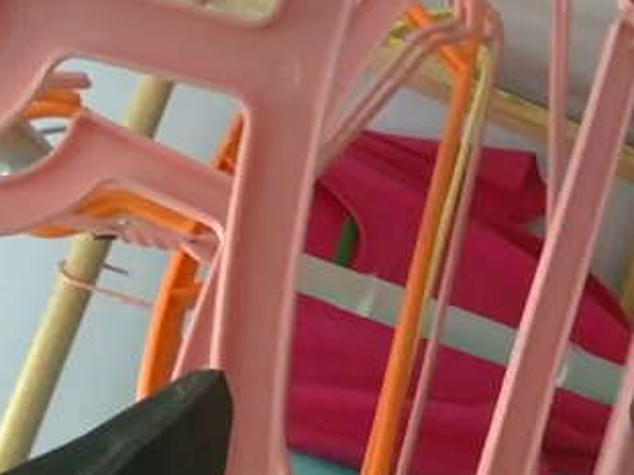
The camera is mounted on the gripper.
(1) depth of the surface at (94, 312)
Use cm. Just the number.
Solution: 88.4
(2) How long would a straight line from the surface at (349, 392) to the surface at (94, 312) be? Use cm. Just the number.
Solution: 35.6
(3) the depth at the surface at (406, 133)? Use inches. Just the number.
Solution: 37.0
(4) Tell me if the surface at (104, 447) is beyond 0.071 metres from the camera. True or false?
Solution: True.
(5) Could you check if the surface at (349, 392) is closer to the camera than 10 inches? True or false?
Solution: False.
